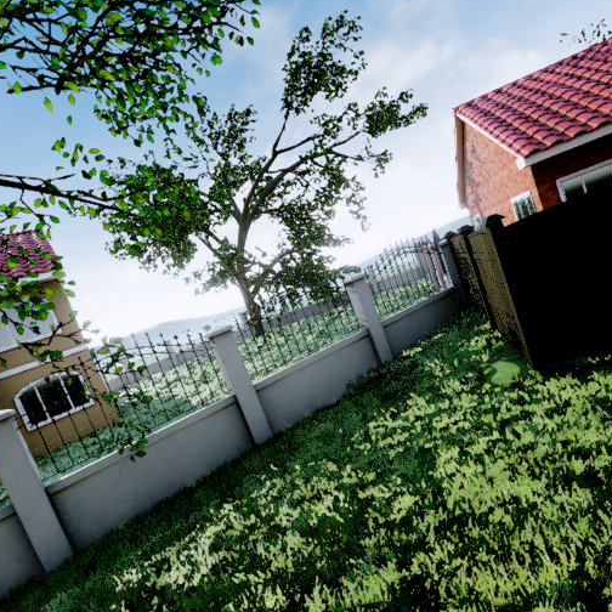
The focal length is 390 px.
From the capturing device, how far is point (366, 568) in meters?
3.61

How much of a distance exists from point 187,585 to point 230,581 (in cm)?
66

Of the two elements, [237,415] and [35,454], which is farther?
[35,454]

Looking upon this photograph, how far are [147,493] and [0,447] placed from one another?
2.31m

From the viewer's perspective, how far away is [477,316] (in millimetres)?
10123

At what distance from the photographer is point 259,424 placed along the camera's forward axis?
782cm

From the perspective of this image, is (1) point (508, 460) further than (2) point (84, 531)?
No

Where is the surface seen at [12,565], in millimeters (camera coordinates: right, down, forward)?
(-4351, 3880, 5827)

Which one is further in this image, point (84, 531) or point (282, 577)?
point (84, 531)

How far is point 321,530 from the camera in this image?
440 cm

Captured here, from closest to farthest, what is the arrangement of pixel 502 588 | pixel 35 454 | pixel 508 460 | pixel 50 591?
pixel 502 588 < pixel 508 460 < pixel 50 591 < pixel 35 454

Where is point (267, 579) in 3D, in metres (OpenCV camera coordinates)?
(-0.39, 2.85, 3.94)

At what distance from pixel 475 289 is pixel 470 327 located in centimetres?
103

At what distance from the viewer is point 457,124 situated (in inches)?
624

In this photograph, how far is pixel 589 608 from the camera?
2.42 m

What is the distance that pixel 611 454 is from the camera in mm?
3861

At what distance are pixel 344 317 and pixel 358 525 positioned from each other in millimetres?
17292

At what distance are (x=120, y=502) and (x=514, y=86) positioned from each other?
56.9 ft

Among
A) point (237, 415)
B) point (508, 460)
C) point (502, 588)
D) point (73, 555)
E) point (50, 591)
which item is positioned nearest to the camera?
point (502, 588)

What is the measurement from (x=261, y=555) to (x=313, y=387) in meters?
4.51

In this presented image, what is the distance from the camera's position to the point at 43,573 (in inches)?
235

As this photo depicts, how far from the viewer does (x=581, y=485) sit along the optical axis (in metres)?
3.52

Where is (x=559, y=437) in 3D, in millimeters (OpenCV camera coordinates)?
(3089, 1615, 4526)
